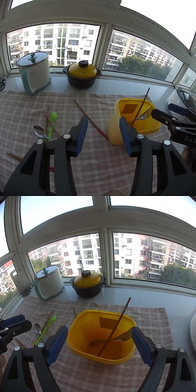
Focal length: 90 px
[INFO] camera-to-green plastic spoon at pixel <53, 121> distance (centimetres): 31
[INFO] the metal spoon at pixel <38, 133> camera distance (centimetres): 25
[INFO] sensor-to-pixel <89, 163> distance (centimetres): 24
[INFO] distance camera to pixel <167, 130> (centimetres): 36
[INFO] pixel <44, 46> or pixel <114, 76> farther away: pixel <114, 76>
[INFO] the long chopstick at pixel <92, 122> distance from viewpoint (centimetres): 34
